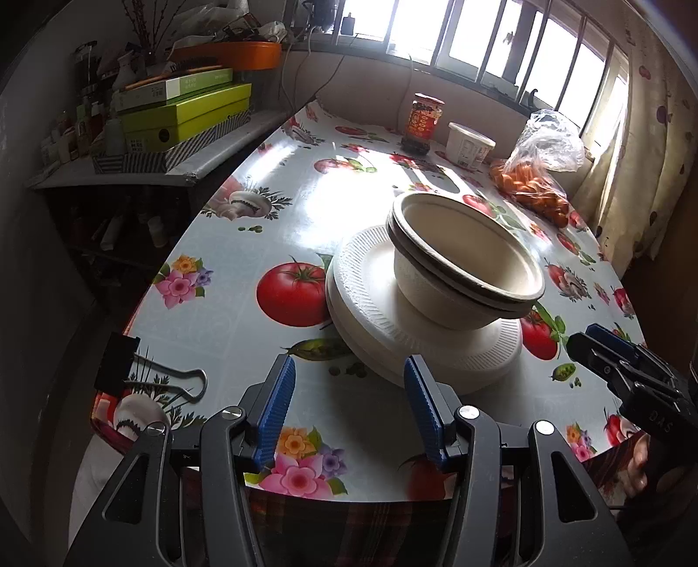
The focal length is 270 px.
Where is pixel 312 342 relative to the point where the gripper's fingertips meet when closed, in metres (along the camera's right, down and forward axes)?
(-0.024, 0.001, 0.058)

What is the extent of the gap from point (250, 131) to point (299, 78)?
0.273 metres

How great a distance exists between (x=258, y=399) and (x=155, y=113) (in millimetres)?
475

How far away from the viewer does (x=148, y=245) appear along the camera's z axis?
574mm

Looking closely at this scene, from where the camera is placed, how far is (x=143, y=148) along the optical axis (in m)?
0.318

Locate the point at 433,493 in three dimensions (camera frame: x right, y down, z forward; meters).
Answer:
(0.053, 0.125, 0.124)

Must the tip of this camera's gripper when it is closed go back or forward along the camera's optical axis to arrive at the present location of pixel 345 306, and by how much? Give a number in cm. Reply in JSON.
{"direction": "forward", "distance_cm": 4.1}

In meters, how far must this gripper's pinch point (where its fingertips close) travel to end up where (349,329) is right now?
0.041

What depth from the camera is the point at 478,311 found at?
142 mm

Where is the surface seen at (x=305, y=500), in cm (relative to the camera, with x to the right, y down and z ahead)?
(-2.3, 11.8, 11.7)

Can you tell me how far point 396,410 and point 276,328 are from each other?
10.3cm

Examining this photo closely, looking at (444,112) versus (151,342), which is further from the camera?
(444,112)

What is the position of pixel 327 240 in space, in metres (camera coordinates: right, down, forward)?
(-0.019, -0.051, 0.263)

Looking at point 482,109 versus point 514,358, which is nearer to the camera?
point 514,358

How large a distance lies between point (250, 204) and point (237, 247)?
7.7 cm

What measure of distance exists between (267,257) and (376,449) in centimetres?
18.1

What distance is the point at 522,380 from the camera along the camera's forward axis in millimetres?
191

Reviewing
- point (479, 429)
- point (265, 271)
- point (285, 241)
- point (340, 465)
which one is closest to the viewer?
point (479, 429)

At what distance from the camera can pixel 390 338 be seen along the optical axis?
15.5 centimetres

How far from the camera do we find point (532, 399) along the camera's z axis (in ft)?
0.590

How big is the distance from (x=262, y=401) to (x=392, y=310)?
0.124 m

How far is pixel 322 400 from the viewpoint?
0.162 m

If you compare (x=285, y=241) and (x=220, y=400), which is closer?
(x=220, y=400)

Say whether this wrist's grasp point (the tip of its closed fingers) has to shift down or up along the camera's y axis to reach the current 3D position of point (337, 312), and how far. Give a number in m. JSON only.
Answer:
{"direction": "up", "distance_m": 0.021}

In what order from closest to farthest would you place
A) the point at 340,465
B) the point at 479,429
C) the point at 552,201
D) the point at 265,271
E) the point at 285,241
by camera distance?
the point at 479,429, the point at 340,465, the point at 265,271, the point at 285,241, the point at 552,201

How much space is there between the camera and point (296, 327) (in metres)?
0.194

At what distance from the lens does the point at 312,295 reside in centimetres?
21.6
